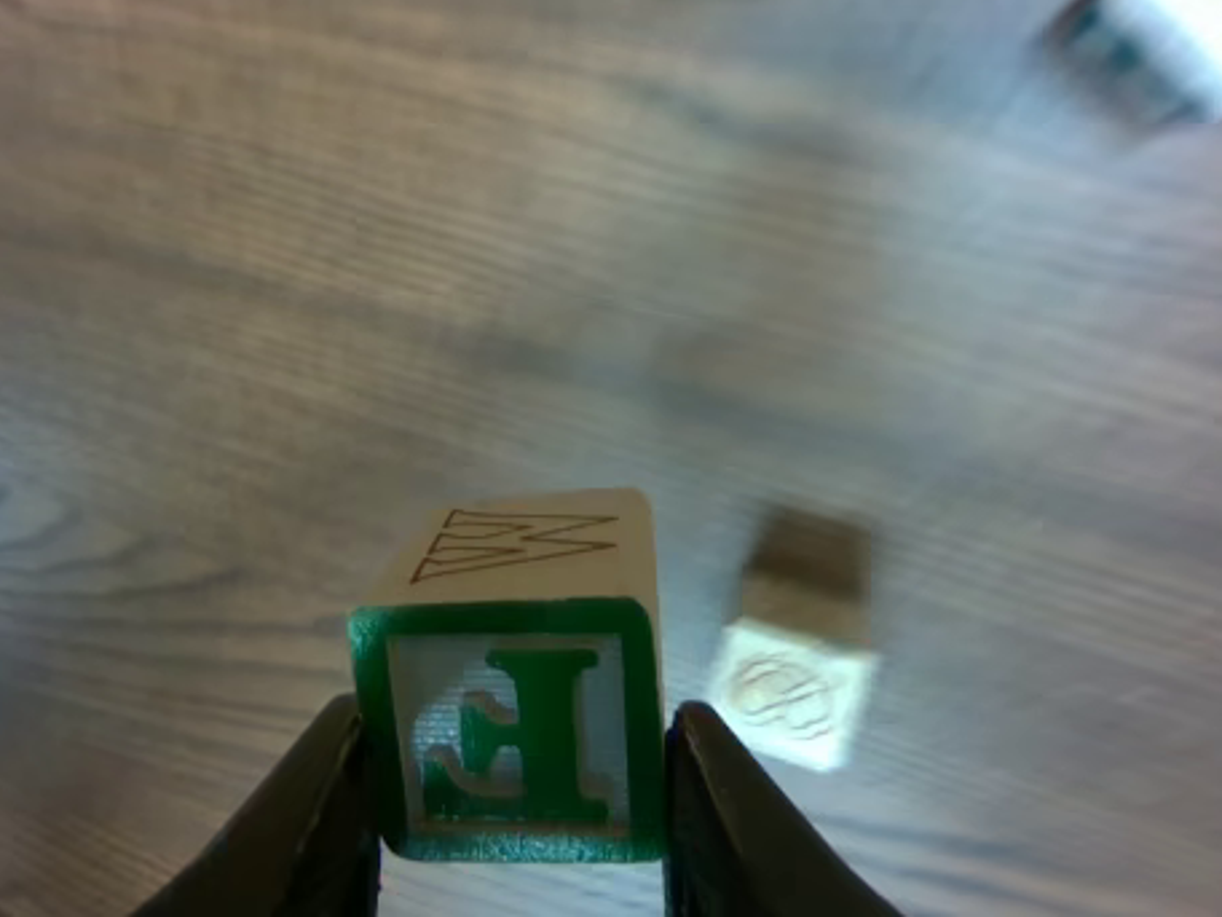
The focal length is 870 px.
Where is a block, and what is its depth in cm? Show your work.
Pixel: (507, 626)
Edge pixels: (358, 689), (657, 673)
Size in the image = √((657 − 358)² + (689 − 673)²) = 299 px
Physical size ≈ 2.9 cm
Distance = focal length × physical size / size in the image = 870 × 2.9 / 299 = 8.4 cm
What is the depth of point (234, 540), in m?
0.267
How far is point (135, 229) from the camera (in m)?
0.253
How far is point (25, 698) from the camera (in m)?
0.314
